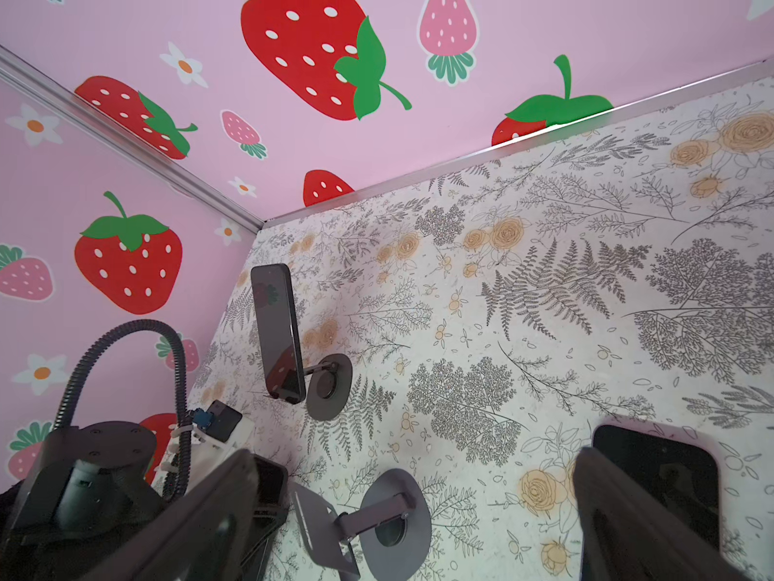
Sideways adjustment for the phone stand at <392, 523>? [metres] 0.02 m left
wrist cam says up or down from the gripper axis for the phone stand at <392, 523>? Down
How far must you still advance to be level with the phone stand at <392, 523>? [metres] Approximately 0.12 m
